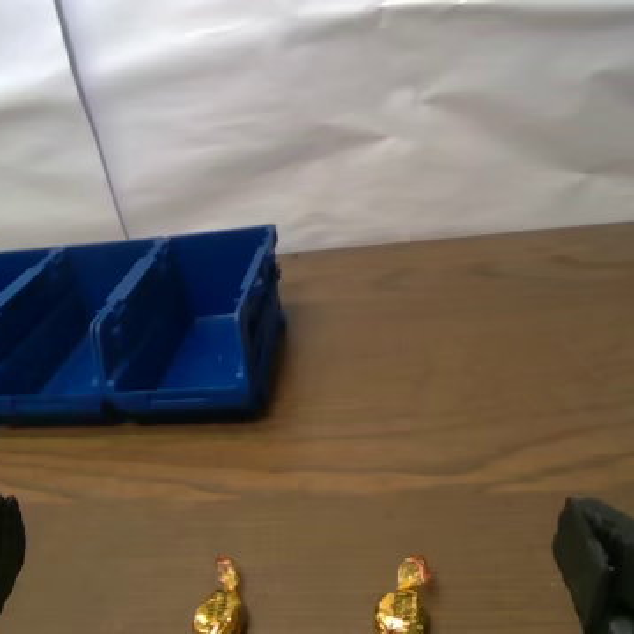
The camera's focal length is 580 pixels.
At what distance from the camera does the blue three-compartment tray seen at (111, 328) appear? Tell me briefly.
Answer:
Around 38.4 centimeters.
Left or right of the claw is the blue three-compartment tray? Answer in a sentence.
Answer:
I'd say left.
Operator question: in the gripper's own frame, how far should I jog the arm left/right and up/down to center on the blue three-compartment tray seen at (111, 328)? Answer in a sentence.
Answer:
Go 12.7 centimeters to the left and 11.2 centimeters down.
